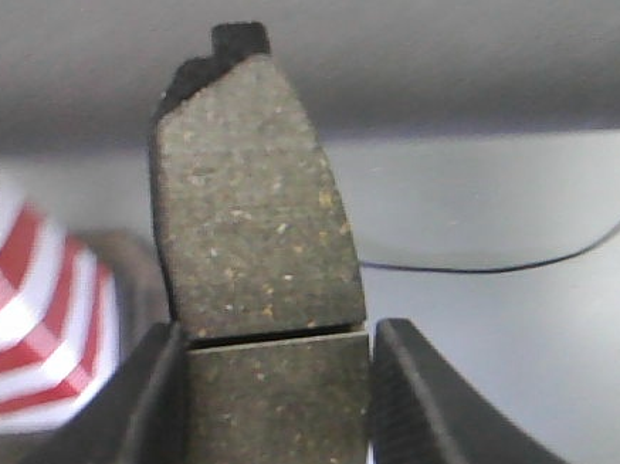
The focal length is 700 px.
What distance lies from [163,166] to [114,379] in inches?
1.41

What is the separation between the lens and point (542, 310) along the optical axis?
46.58 inches

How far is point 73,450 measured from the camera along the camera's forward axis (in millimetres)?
82

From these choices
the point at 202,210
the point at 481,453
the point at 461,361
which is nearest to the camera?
the point at 481,453

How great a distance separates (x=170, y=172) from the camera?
4.56 inches

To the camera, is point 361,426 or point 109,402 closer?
point 109,402

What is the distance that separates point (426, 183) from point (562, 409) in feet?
1.43

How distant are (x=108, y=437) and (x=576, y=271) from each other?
122.5 cm

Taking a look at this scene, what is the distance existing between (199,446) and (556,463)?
2.43 inches

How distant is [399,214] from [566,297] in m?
0.31

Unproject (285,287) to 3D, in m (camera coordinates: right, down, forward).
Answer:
(-0.004, 0.009, 0.118)

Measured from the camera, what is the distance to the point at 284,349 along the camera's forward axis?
11.9 centimetres

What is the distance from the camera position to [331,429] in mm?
122

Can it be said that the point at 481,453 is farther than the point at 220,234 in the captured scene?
No

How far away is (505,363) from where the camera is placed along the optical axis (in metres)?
1.14

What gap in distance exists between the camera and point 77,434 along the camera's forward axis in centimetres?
8.5

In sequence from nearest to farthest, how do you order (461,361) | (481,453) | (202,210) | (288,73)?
(481,453)
(202,210)
(288,73)
(461,361)

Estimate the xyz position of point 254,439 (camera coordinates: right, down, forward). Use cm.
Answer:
(-0.9, 3.5, 12.1)

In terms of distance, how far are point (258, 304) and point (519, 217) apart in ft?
3.96

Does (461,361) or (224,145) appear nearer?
(224,145)

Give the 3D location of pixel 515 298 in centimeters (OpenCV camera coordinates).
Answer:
(34.0, 11.0, 119.0)

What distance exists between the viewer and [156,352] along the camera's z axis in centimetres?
10.6

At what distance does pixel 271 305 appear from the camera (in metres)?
0.12
